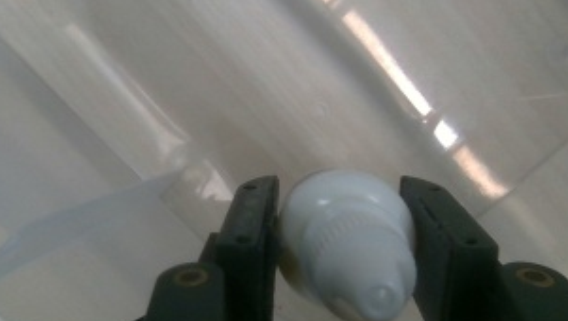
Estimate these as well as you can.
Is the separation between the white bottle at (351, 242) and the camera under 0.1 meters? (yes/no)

yes

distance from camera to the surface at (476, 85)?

0.153 meters

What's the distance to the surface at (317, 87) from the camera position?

0.157 meters

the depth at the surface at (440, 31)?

0.151 meters

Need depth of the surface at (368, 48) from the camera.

0.154 meters

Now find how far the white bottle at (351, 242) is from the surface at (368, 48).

0.101 meters

